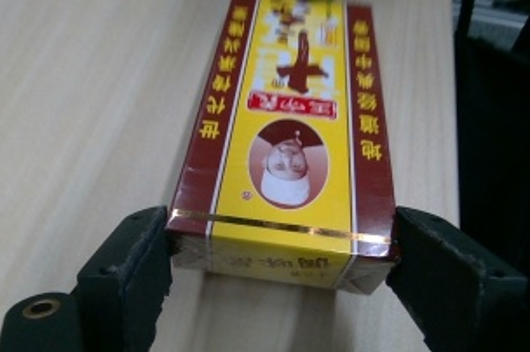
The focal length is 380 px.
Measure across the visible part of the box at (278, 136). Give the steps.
Physical size: about 5.2 cm
Edge pixels: (194, 125), (387, 152)
Size in the image = sqrt((387 - 194)^2 + (152 - 125)^2) = 195 px
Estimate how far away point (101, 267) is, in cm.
6.9
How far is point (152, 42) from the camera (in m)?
0.178
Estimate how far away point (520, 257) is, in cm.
20.5
